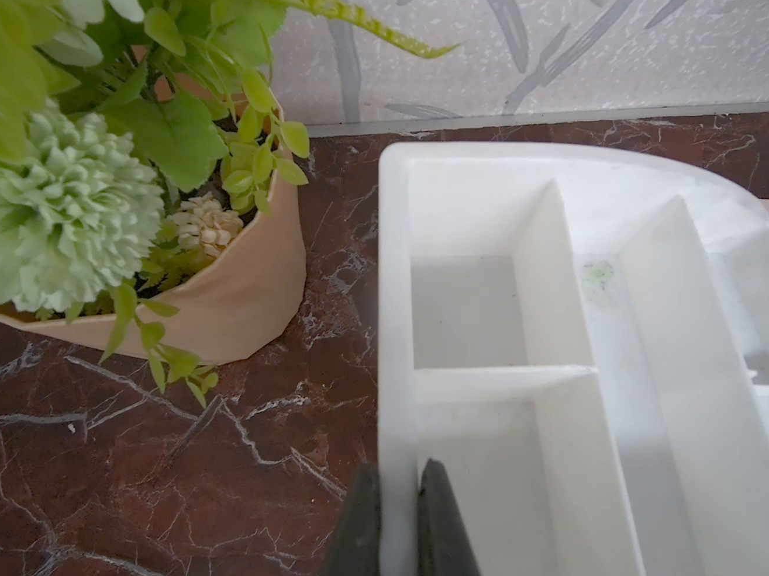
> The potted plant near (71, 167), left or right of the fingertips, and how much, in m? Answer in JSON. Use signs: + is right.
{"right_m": -0.093}
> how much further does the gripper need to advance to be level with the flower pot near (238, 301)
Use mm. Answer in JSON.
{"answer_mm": 147}
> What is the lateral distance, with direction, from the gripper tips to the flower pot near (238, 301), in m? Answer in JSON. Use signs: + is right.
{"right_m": -0.102}
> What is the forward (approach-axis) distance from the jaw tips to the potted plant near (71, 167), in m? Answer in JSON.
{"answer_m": 0.048}
